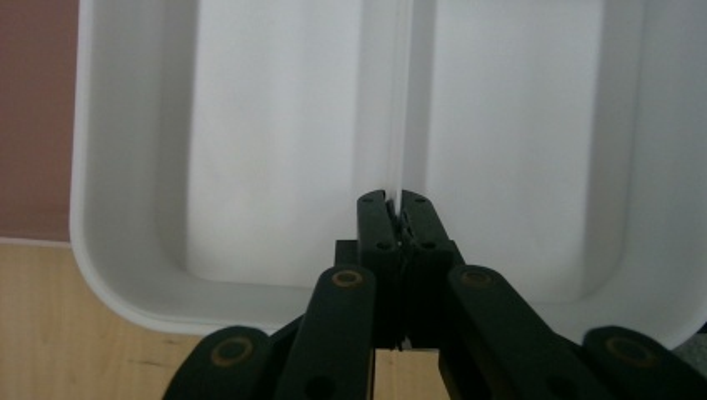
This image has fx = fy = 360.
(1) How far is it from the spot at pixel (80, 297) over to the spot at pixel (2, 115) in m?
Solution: about 0.164 m
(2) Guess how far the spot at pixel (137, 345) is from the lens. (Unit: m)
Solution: about 0.306 m
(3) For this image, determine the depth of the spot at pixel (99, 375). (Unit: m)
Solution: about 0.312 m
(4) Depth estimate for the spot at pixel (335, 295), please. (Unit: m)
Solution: about 0.069 m
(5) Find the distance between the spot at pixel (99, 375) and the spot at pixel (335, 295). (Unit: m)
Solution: about 0.353 m
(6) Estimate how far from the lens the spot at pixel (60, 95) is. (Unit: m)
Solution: about 0.294 m
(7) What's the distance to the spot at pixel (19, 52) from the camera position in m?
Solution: about 0.296 m
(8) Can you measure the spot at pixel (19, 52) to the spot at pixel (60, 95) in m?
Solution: about 0.049 m
